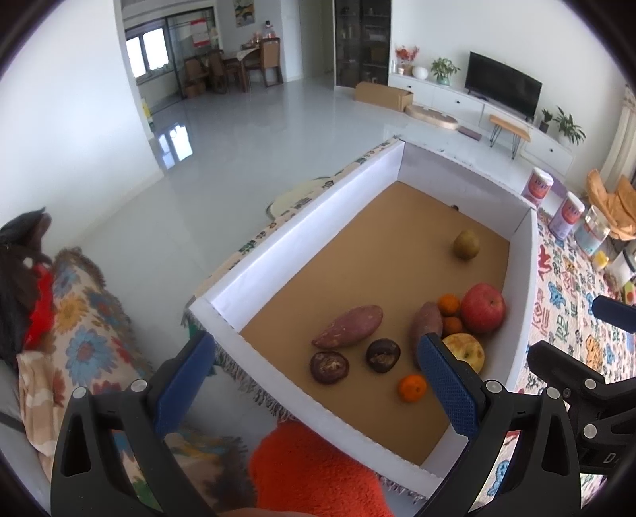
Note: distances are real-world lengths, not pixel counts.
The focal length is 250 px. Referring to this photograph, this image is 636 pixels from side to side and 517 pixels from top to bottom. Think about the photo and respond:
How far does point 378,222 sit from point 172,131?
3080mm

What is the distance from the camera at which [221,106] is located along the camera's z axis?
8.838 feet

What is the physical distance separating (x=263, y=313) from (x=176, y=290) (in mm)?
897

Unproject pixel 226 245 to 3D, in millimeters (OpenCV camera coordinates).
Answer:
(-437, -87, 1157)

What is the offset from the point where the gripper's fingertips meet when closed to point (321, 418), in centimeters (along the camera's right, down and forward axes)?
(0.5, 8.2, 2.8)

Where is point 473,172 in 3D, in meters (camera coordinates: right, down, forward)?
(0.294, -0.169, 0.363)

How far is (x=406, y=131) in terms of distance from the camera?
192.4 cm

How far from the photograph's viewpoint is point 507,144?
1.819m

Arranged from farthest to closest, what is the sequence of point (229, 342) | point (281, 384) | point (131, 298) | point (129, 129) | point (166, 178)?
point (166, 178), point (129, 129), point (131, 298), point (229, 342), point (281, 384)

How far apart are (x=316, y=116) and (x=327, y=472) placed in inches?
102.04

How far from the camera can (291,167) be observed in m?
1.559

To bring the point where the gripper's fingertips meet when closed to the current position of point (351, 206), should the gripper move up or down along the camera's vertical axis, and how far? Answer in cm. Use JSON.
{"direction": "up", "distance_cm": 12.5}

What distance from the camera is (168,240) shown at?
1.190 meters

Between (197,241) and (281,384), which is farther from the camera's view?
(197,241)

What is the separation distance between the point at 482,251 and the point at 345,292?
26.9cm

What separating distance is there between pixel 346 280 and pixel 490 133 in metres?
2.845

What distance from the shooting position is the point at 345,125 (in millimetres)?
1982

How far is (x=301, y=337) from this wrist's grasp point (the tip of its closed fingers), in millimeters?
176

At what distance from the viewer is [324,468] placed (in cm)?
17.5

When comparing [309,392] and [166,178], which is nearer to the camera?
[309,392]

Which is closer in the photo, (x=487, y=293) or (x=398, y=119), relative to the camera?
(x=487, y=293)

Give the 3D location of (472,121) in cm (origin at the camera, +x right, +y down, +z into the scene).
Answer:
(175.2, -157.4, 196.2)

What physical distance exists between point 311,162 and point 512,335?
63.23 inches

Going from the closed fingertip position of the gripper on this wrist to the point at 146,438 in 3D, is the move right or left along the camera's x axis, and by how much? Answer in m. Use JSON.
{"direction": "left", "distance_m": 0.042}

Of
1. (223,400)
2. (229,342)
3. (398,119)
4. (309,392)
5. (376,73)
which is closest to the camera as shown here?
(229,342)

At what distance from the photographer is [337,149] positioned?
170.0cm

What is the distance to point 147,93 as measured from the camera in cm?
307.1
